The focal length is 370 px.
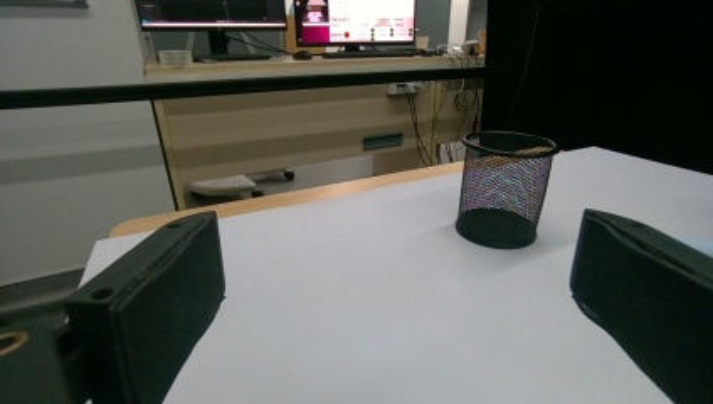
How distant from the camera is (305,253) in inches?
13.96

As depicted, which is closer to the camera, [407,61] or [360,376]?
[360,376]

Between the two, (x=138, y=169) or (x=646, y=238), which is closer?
(x=646, y=238)

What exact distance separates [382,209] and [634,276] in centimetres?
38.0

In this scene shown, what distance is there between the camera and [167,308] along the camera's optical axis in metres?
0.07

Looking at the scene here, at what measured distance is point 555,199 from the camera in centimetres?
46.7

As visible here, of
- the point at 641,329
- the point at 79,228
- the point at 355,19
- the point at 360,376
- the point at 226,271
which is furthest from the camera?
the point at 355,19

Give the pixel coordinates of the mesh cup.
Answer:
(505, 187)

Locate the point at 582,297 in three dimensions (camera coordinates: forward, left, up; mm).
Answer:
(84, -52, -22)

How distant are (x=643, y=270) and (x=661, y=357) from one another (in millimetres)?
16

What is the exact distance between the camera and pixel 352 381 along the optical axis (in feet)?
0.72

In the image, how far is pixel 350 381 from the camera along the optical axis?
0.721ft

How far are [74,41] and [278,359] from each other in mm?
1313

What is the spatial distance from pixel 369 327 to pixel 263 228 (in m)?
0.19

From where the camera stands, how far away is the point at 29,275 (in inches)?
48.82

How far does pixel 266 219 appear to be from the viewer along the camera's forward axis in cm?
42.6

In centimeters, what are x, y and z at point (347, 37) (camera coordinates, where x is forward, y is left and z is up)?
(175.9, 5.0, 79.2)

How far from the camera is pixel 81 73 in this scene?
3.687ft
